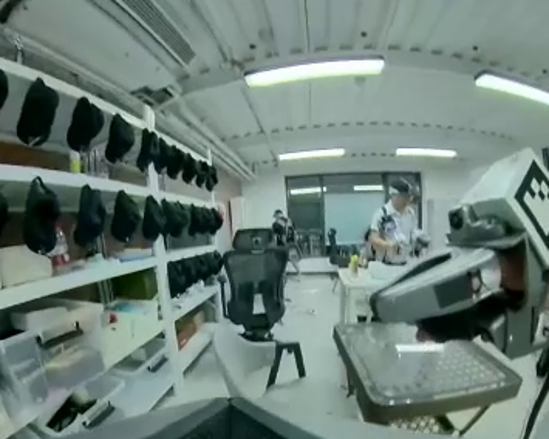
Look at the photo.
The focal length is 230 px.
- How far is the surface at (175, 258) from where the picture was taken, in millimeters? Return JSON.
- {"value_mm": 1486}
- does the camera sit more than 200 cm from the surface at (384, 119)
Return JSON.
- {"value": true}
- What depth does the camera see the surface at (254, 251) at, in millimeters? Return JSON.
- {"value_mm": 1688}
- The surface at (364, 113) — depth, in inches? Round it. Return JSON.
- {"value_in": 133}
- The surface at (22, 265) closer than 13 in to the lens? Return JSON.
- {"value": false}
